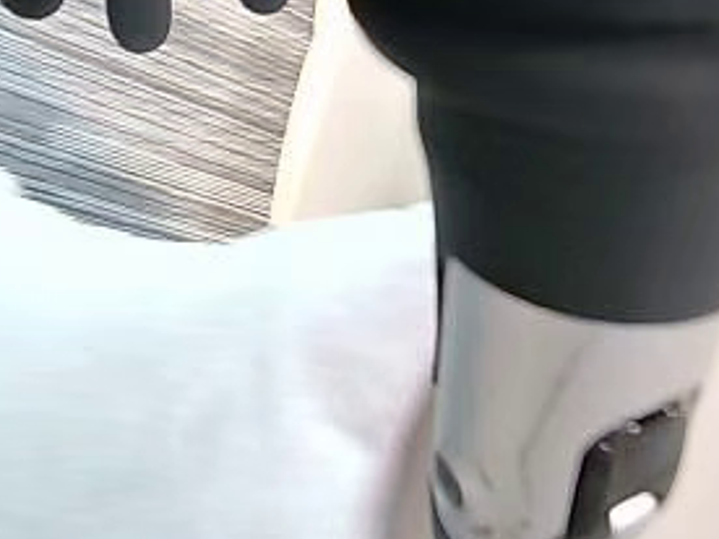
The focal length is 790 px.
### Is the spot at [259, 199] or the spot at [256, 480] the nearer one?
spot at [256, 480]

### How far back is the spot at [295, 149] relative to the spot at [571, 123], as seen by the camera (cm)? Roughly is fine. Just the number.
63

### Taking depth into account, what's the distance between the white cushion near [118, 498] and the spot at [644, 371] (cm)? Roughly is fine. Just the number.
37

### the camera and the white cushion near [118, 498] less than 20cm apart?
no

### what is distance of the spot at [644, 371] to the camera
Give it in cm. Roughly is fine. Just the number.
8

### am i right that the spot at [449, 110] is further from camera than the spot at [27, 1]
no

